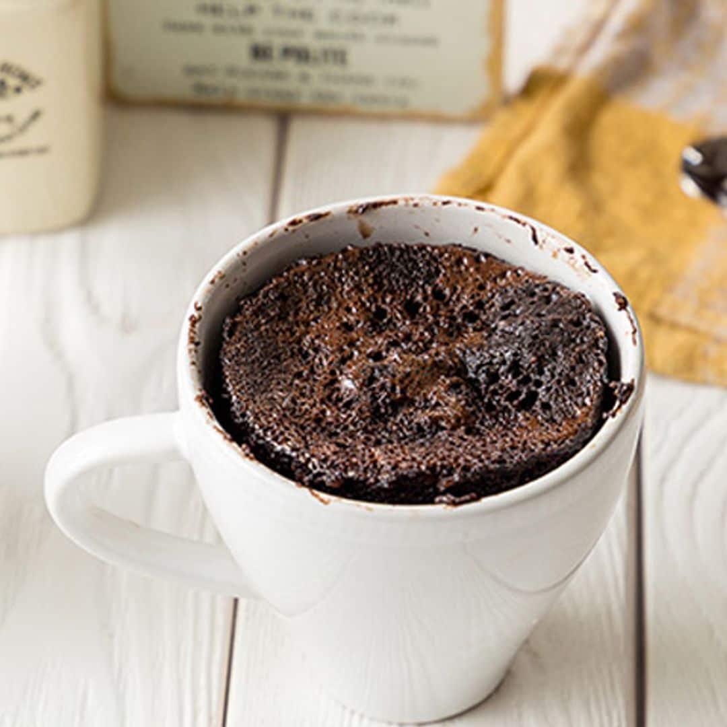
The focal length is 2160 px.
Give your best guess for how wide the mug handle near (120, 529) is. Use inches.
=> 1.1 inches.
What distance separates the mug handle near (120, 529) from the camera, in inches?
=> 17.5 inches.
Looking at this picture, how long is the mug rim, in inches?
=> 3.5 inches.
